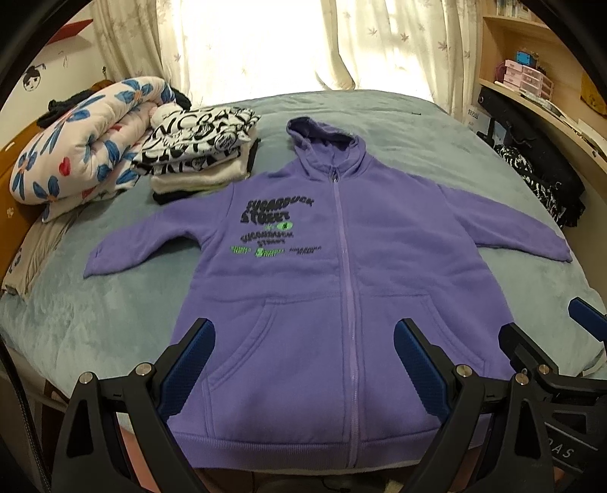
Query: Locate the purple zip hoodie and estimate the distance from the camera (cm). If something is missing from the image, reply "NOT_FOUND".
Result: x=341, y=288, 31.4 cm
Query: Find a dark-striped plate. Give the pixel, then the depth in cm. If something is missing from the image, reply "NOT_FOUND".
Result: NOT_FOUND
